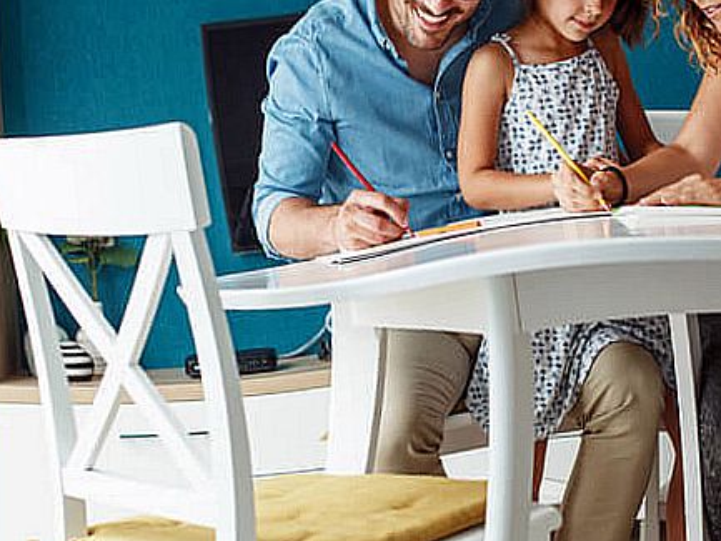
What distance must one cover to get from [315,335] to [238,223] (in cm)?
34

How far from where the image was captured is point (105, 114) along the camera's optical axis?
13.2 feet

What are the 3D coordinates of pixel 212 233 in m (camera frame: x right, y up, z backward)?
(-0.38, 0.09, -4.06)

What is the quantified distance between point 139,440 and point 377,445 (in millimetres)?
1415

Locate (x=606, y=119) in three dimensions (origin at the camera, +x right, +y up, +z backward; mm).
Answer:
(379, 233, -2430)

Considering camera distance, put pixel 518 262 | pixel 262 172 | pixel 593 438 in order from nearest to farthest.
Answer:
pixel 518 262 < pixel 593 438 < pixel 262 172

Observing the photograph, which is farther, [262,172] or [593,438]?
[262,172]

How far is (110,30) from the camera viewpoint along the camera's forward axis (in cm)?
401

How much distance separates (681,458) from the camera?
7.53ft

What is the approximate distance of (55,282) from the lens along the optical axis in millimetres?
1654

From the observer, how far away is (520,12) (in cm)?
249

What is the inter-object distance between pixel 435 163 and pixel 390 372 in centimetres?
43

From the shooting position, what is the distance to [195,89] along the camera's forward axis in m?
4.05

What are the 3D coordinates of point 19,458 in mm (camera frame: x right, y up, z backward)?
(-733, -403, -3457)

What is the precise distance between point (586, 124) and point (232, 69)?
175cm

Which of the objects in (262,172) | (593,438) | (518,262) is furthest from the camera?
(262,172)

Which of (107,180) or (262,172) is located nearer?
(107,180)

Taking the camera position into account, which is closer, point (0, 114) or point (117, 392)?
point (117, 392)

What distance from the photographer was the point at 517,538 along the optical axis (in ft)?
5.47

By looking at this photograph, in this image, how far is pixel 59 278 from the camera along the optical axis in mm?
1638

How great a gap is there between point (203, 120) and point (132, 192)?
8.58ft

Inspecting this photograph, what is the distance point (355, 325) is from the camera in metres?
1.98

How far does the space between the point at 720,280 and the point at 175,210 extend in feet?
1.99
